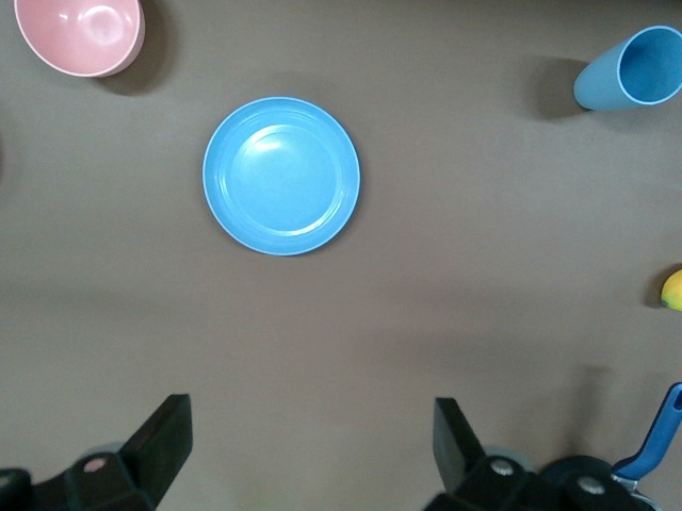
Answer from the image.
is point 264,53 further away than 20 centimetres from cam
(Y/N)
Y.
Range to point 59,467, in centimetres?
62.0
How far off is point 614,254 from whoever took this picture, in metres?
0.575
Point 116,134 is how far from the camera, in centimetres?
53.1
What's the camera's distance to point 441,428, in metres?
0.135
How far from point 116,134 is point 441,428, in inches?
21.9
